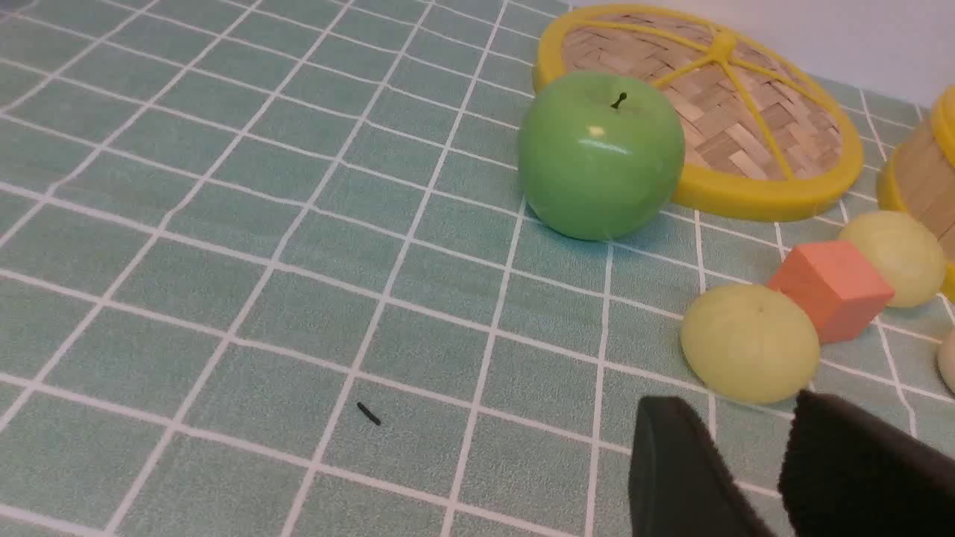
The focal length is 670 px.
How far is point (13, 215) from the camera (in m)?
0.27
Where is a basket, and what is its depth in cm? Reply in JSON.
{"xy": [774, 148], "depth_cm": 39.2}
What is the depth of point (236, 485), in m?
0.22
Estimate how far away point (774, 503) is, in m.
0.26
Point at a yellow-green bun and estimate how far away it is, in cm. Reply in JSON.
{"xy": [747, 330], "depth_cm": 27.0}
